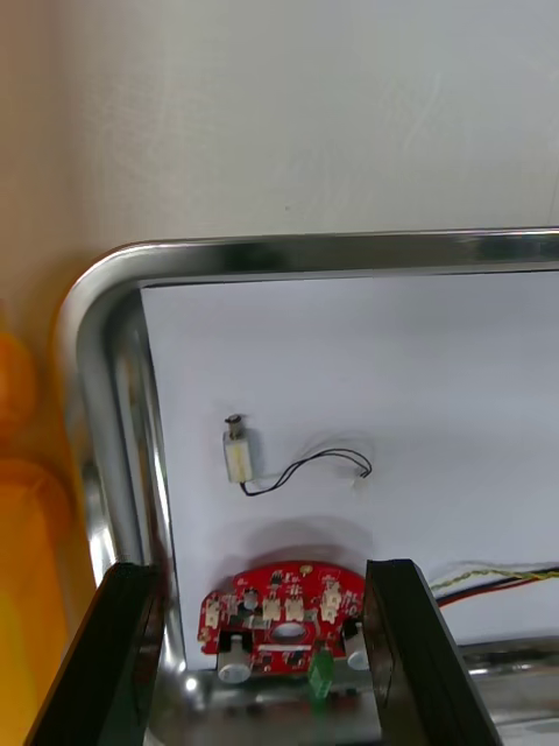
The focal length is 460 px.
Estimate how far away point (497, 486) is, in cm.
22.2
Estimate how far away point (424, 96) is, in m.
0.17
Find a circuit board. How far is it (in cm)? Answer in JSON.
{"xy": [285, 618], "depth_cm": 22.1}
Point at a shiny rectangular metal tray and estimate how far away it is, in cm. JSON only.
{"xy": [101, 345], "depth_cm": 16.5}
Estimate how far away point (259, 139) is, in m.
0.17
